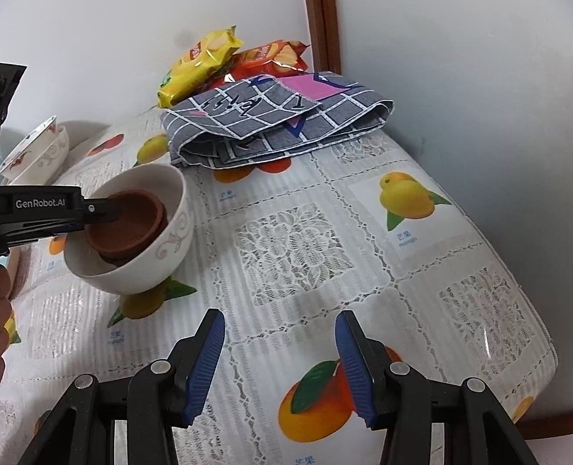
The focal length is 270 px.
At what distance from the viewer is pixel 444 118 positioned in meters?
0.33

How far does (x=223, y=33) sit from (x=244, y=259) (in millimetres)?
400

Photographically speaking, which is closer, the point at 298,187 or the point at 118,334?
the point at 118,334

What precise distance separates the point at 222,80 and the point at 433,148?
0.38 metres

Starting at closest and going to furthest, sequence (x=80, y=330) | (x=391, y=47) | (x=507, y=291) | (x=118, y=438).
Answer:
(x=118, y=438) < (x=507, y=291) < (x=80, y=330) < (x=391, y=47)

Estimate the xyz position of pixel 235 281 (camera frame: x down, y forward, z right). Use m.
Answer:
(0.037, 0.201, -0.039)

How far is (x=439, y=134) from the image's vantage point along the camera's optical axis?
354 mm

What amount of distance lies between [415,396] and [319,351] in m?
0.11

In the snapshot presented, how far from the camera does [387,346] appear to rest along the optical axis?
15.3cm

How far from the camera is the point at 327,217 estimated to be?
0.738 feet

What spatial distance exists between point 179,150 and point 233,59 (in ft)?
1.00

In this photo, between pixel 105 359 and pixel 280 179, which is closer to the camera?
pixel 105 359

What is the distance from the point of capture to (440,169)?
385 mm

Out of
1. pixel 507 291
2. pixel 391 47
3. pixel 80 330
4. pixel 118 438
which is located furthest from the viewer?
pixel 391 47

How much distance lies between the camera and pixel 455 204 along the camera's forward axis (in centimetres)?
22.3

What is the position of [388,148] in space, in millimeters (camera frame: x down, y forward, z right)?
(-96, 281, 115)

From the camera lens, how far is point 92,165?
0.37m

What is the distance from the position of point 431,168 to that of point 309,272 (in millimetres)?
343

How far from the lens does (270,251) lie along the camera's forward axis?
0.21 m

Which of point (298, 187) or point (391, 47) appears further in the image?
point (391, 47)

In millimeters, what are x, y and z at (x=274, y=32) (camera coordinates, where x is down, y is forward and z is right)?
(-459, 492, -25)

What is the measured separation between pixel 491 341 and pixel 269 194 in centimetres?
22.8

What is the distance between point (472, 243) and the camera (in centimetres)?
18.8
